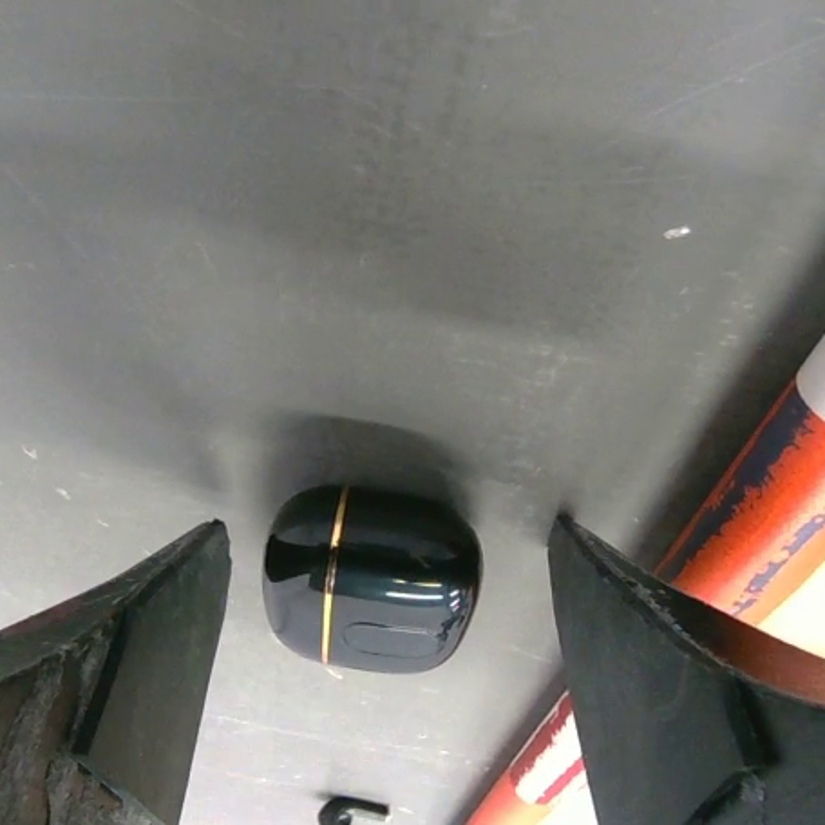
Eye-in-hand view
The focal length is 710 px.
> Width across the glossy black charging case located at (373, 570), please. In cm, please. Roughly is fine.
About 4 centimeters
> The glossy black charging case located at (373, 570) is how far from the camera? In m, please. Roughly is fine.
About 0.13 meters
